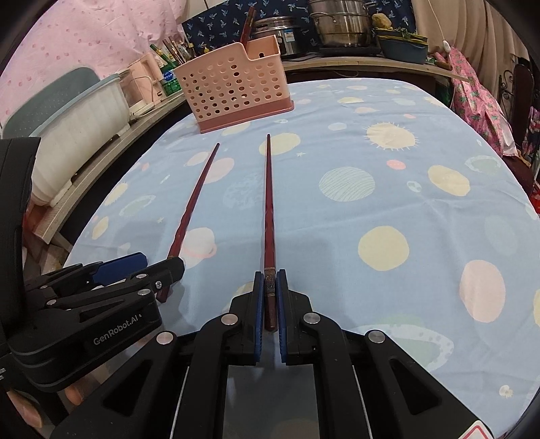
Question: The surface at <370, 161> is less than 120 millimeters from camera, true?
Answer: no

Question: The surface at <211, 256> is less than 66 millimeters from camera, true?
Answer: no

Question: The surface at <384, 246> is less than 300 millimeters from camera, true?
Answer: yes

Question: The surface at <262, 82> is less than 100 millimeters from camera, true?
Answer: no

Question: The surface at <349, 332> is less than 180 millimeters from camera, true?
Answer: yes

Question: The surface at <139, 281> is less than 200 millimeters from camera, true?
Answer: yes

